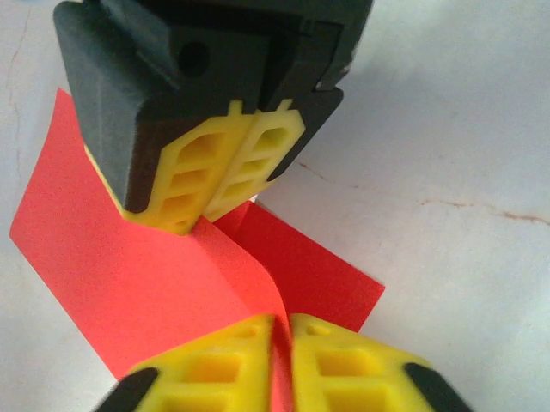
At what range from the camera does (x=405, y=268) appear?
0.375ft

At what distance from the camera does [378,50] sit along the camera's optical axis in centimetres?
13.7

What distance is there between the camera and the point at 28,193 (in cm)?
20.7

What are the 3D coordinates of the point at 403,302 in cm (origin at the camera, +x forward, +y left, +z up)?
(11.2, -4.3, -3.2)

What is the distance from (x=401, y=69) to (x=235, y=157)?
0.086 meters

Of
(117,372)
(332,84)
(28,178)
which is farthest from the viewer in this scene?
(28,178)

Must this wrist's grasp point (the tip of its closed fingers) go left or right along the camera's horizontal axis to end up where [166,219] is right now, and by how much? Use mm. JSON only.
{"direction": "left", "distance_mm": 32}

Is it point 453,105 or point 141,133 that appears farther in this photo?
point 453,105

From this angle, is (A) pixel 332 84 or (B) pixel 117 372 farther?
(B) pixel 117 372

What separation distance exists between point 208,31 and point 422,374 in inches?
2.75

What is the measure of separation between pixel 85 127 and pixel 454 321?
120 millimetres

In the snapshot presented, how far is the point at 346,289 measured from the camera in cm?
12.1

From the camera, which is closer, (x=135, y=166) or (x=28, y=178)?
(x=135, y=166)

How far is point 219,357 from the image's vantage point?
71mm

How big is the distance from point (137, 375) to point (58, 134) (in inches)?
7.23

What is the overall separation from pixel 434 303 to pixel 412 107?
7.1cm

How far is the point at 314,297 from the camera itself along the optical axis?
126mm

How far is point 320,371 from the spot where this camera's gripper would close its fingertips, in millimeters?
26

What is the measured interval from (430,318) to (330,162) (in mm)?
66

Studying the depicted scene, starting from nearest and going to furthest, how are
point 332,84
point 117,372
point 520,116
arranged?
point 332,84, point 520,116, point 117,372

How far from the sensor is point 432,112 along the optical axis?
4.82 inches

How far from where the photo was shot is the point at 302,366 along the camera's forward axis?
2.54 inches

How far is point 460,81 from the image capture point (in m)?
0.121

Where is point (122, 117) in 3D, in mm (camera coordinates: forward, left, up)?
(62, 28, 16)

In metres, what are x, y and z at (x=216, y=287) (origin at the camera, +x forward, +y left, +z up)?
(0.135, 0.023, -0.033)

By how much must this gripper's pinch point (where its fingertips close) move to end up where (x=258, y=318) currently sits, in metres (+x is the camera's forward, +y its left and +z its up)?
(-0.007, 0.006, 0.006)

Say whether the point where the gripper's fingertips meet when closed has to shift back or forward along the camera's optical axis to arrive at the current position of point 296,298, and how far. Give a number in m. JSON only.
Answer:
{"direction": "forward", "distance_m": 0.035}
